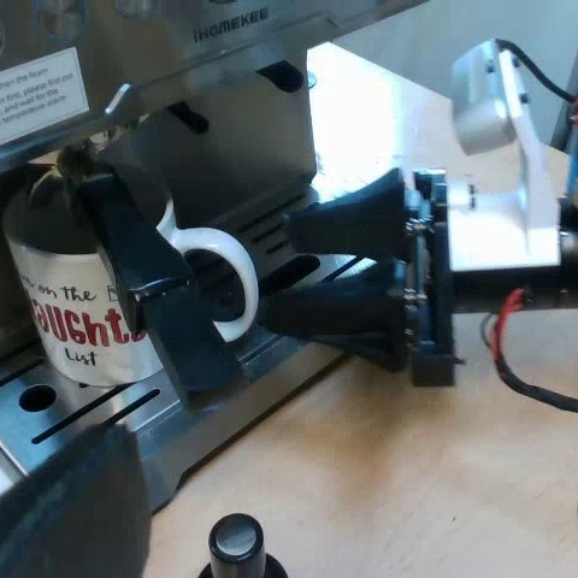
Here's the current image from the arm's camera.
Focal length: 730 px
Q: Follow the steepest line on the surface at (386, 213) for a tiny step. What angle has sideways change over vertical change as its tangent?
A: 22 degrees
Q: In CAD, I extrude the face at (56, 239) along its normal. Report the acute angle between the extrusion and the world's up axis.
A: 5 degrees
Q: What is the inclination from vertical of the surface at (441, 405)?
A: 90 degrees
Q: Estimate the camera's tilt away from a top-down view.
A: 47 degrees
